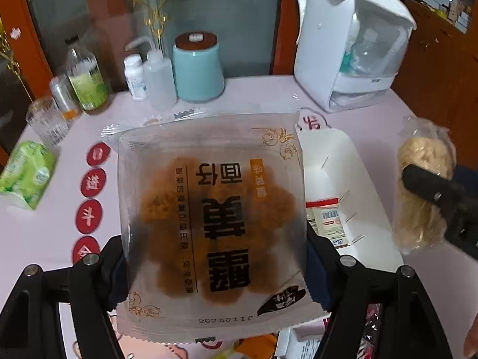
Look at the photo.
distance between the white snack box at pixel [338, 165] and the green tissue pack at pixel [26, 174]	22 inches
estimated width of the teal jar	4 inches
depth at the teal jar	16 inches
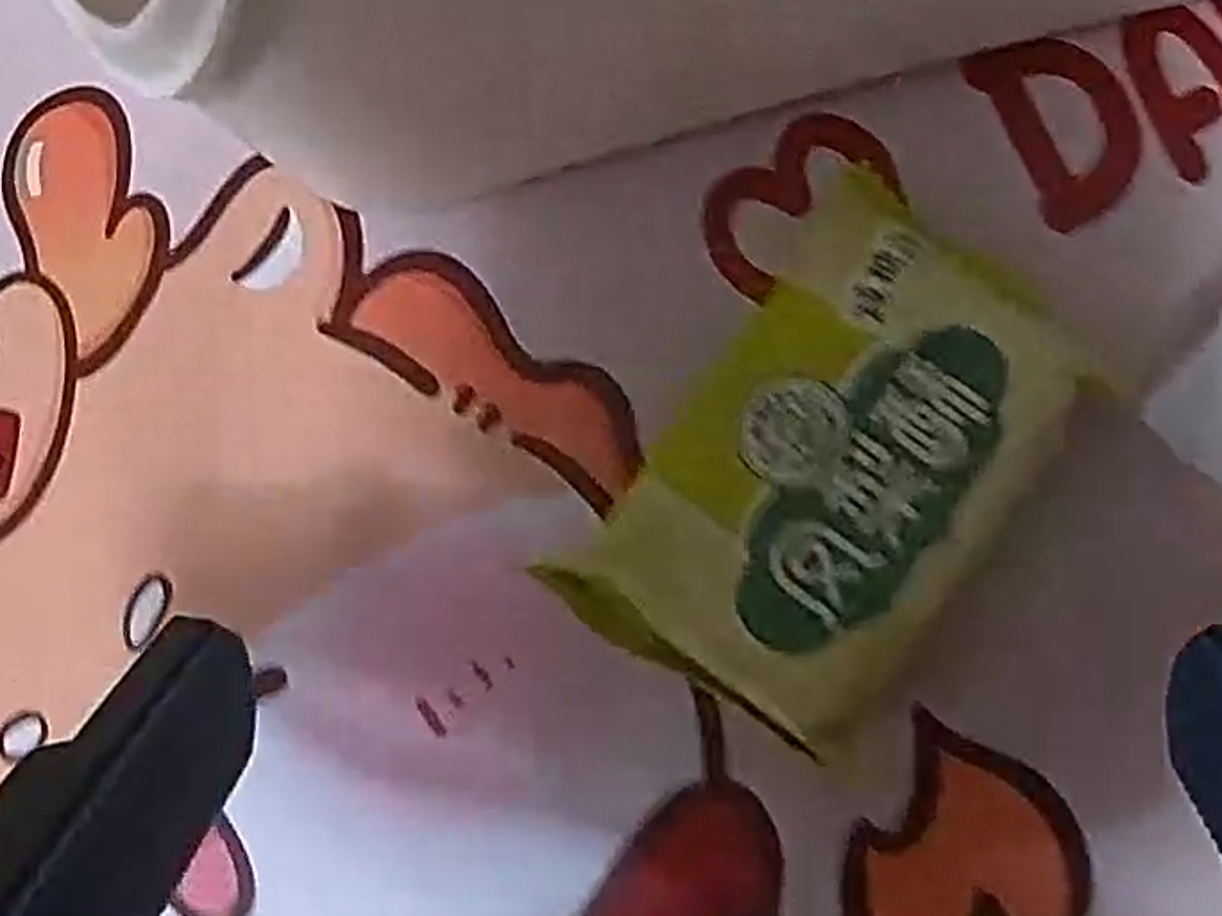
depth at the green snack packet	5 inches
